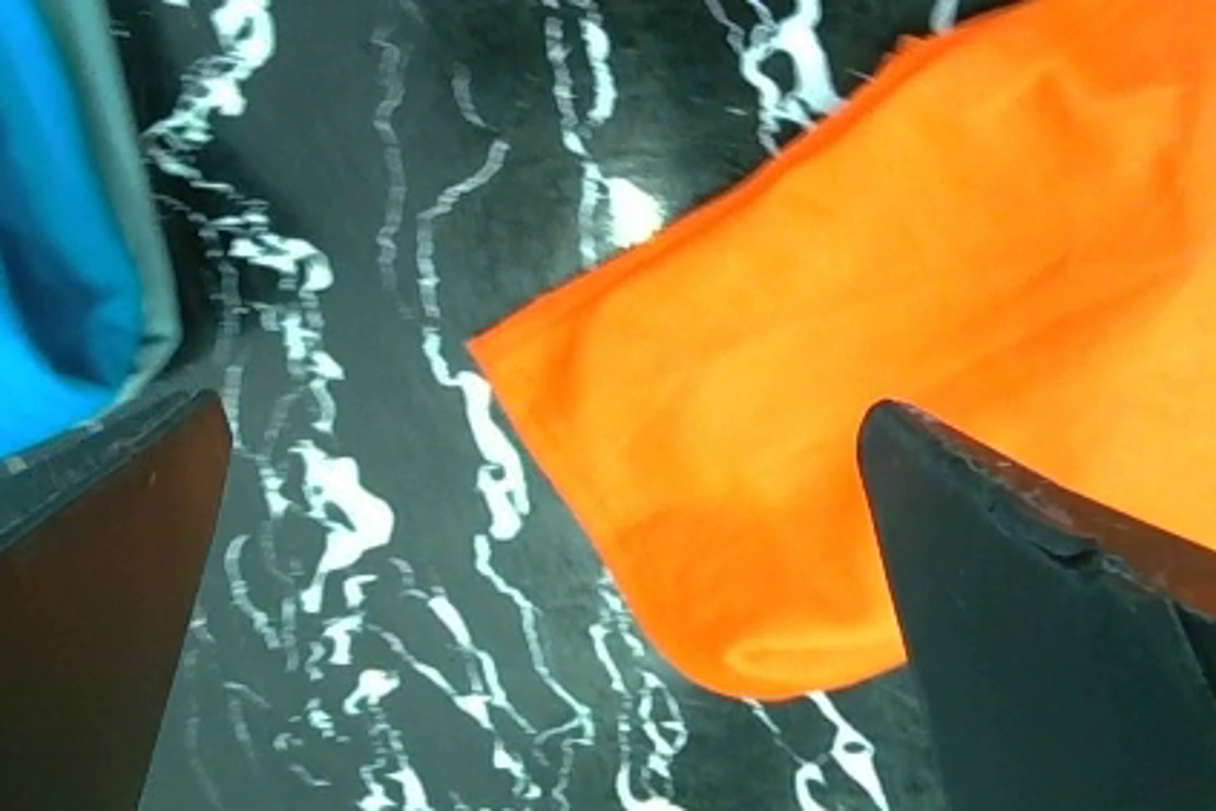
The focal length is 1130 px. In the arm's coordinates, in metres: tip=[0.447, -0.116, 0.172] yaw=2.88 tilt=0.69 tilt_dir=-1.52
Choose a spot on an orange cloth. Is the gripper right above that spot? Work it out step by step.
Orange cloth: pixel (1136, 225)
Going straight down, the gripper lands at: (688, 242)
Offset right in the image ≈ 0.103 m
Offset up in the image ≈ 0.011 m
Image right, in the arm's axes = (cos(yaw), sin(yaw)) = (cos(2.88), sin(2.88)) = (-0.966, 0.259)
Image up, in the arm's axes = (-sin(yaw), cos(yaw)) = (-0.259, -0.966)
Move = offset right · image right + offset up · image up = 0.103 · (-0.966, 0.259) + 0.011 · (-0.259, -0.966) = (-0.102, 0.016) m
Goal = tip + move = (0.447, -0.116) + (-0.102, 0.016) = (0.345, -0.100) m
Distance to move = √((-0.102)² + 0.016²) = 0.103 m
Lined up (within 0.02 m)? 0.103 ≥ 0.02, so no
